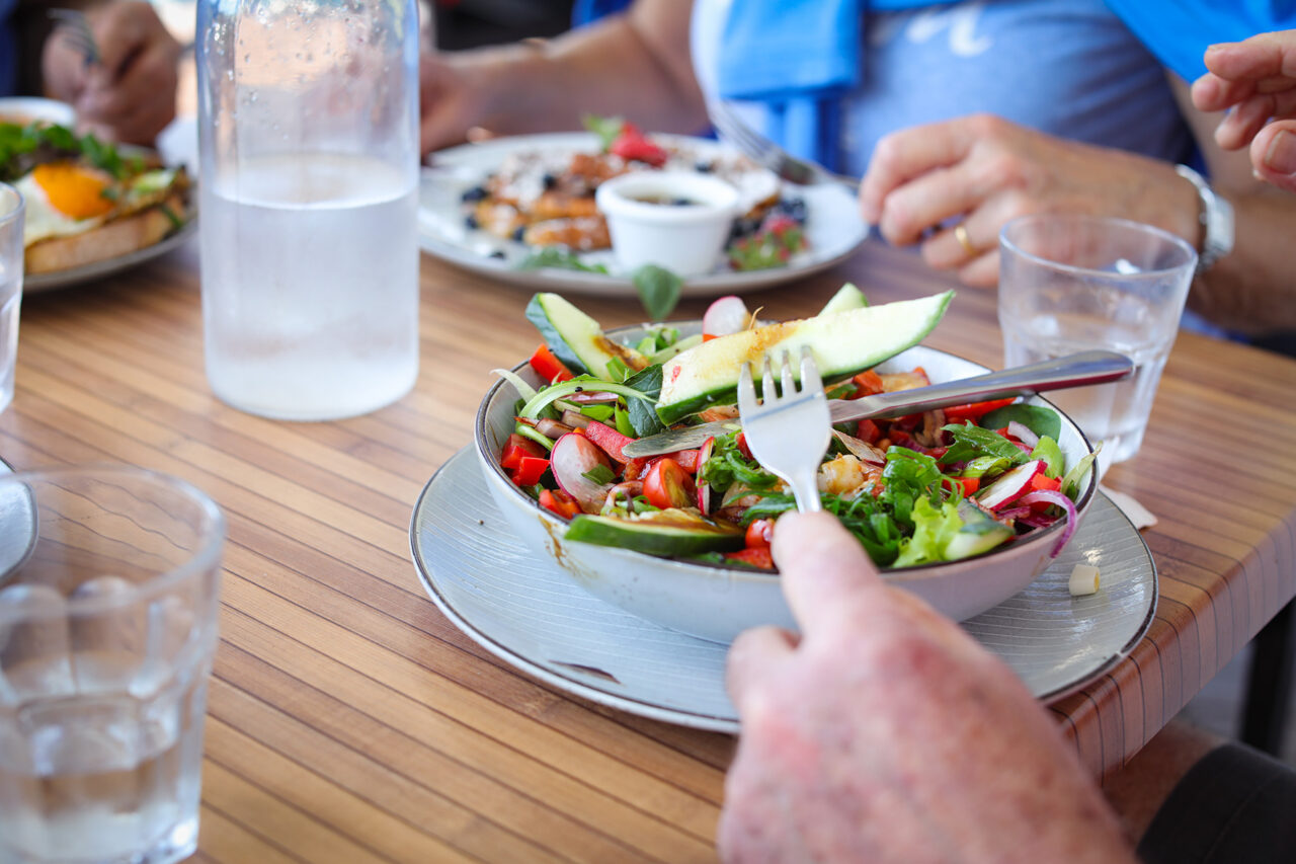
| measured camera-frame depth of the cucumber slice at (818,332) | 60.5 centimeters |
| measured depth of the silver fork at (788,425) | 52.6 centimeters |
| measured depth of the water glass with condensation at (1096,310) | 73.5 centimeters |
